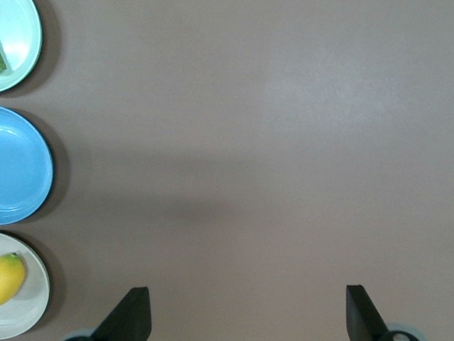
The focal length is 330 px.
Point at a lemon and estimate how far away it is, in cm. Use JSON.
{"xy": [8, 266], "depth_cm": 53.9}
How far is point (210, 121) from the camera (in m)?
0.556
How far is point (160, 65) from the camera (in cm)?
54.1
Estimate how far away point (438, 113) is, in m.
0.558
